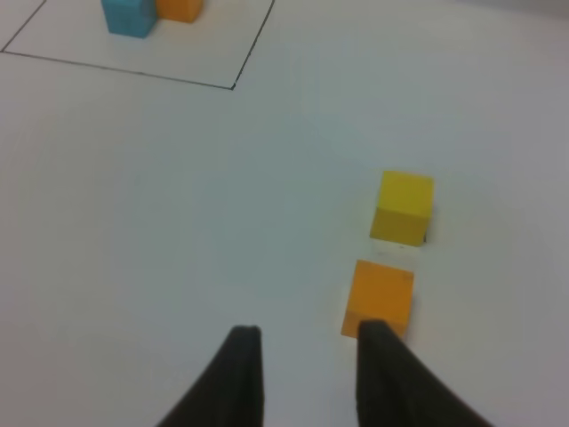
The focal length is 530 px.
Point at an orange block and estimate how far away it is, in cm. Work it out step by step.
Pixel: (382, 289)
Edge pixels: (349, 297), (410, 310)
Size in the image = √((410 - 349)² + (310 - 297)²) = 62 px
Actual size ≈ 4.0 cm
Depth = focal length · actual size / size in the image = 530 · 4.0 / 62 = 34.2 cm
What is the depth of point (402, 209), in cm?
40.3
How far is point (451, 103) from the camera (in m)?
0.544
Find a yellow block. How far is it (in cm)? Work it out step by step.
Pixel: (404, 211)
Edge pixels: (397, 242), (410, 174)
Size in the image = √((410 - 397)² + (242 - 174)²) = 69 px
Actual size ≈ 5.5 cm
Depth = focal length · actual size / size in the image = 530 · 5.5 / 69 = 42.2 cm
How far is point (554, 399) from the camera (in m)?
0.351
